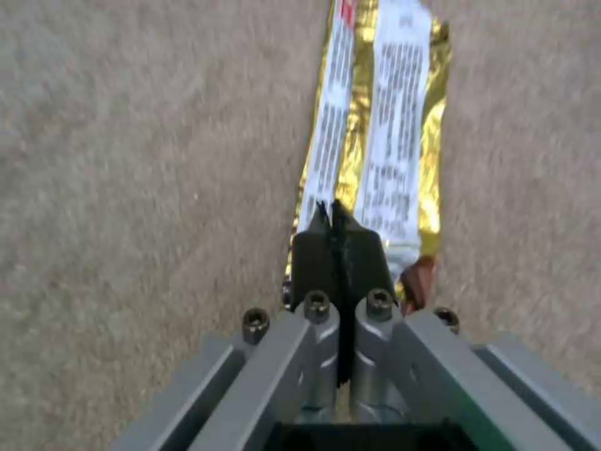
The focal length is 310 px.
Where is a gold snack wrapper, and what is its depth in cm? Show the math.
Location: (387, 38)
Edge pixels: (311, 139), (439, 161)
Span in pixels = √((439 − 311)² + (161 − 139)²) = 130 px
Actual span ≈ 7.0 cm
Distance = focal length × actual span ÷ span in pixels = 310 × 7.0 ÷ 130 = 16.7 cm
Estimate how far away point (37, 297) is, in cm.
12.1
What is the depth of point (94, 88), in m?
0.15
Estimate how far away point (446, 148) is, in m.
0.17
